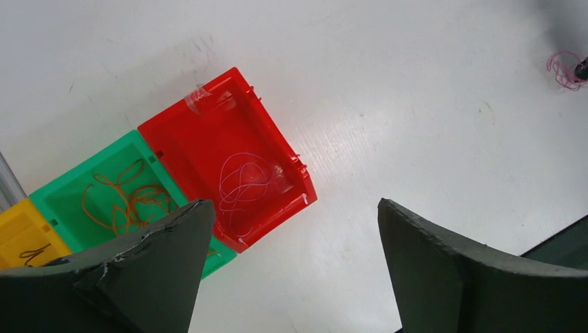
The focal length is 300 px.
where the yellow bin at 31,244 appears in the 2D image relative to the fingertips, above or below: Below
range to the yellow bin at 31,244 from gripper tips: 38 cm
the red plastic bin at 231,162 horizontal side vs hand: Left
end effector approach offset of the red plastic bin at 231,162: 17 cm
